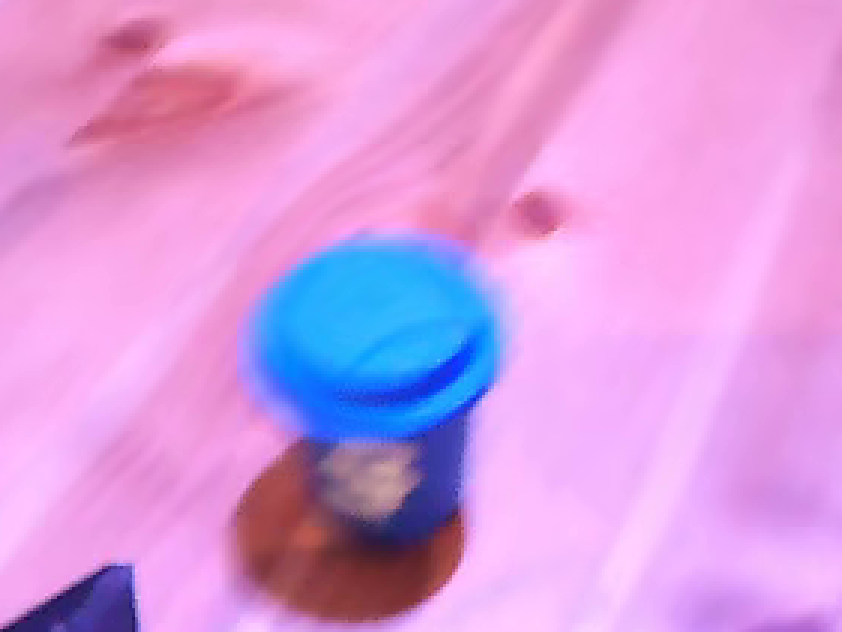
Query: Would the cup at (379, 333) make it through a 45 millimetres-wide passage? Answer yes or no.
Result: Yes.
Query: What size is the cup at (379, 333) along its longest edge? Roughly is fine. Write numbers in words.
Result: Forty-five millimetres.
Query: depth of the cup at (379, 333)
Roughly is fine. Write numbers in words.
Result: One hundred eighty-six millimetres.
